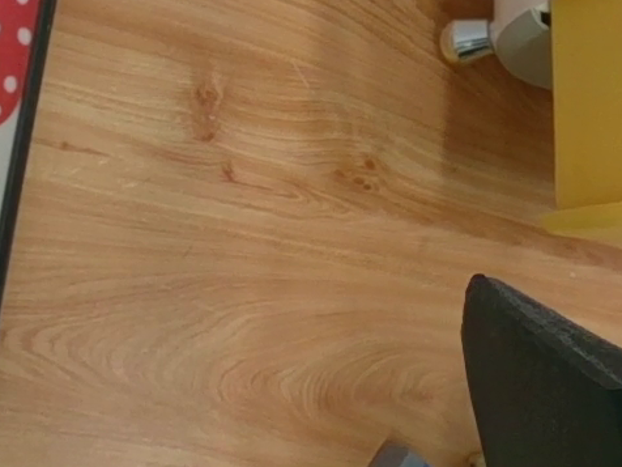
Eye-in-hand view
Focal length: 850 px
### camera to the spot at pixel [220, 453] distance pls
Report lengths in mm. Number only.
376

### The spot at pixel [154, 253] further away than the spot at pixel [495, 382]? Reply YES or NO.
YES.

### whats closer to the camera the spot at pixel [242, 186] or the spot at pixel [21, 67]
spot at pixel [21, 67]

